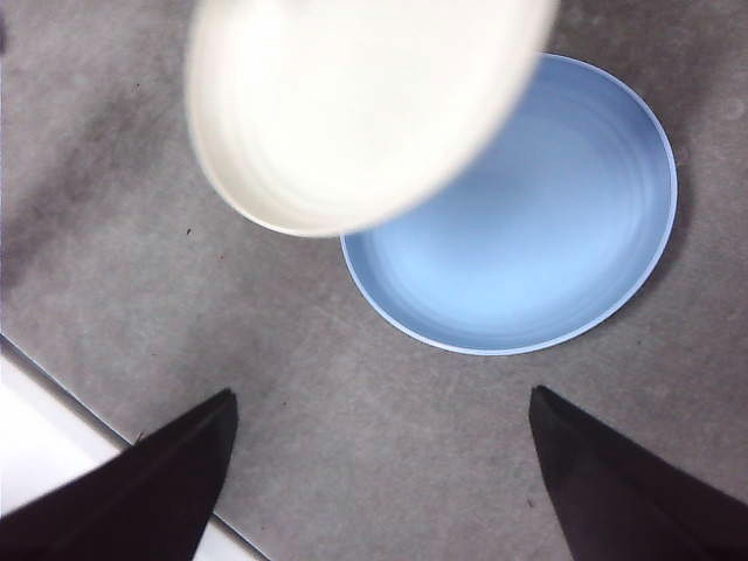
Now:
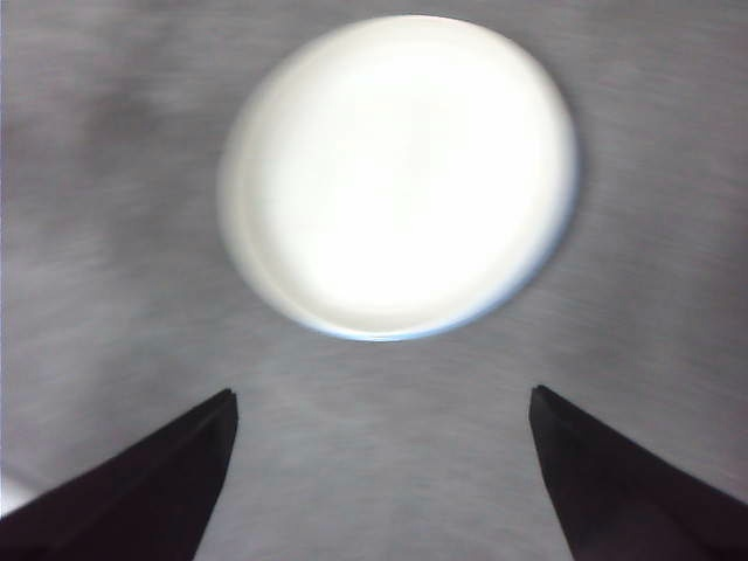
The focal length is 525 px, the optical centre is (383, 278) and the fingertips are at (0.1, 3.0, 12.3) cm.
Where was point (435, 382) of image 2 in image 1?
[509, 403]
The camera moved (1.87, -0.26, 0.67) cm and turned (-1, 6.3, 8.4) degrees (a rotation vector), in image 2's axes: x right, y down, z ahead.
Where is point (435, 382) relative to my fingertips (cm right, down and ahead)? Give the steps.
In image 1: (509, 403)
Lens distortion: small
With the camera's turn undone = (509, 403) rotated by (1, -6.3, -8.4) degrees = (465, 376)
Shift in x = 465 - 435 = 30 px
Pixels from centre = 465 - 383 = 82 px
Depth = (focal length * move right - pixels from centre * move ahead) / shift = (525 * 1.87 - 82 * 0.67) / 30 = (981.75 - 54.94) / 30 = 926.81 / 30 = 30.9 cm
Right of the camera = (x - centre x) * depth / focal length = (435 - 383) * 30.9 / 525 = 3.1 cm
Down from the camera = (y - centre y) * depth / focal length = (382 - 278) * 30.9 / 525 = 6.1 cm
Offset = (right, down, depth) - fingertips = (3.1, 6.1, 30.9) - (0.1, 3.0, 12.3) = (3.0, 3.1, 18.6) cm
Between the fingers? no
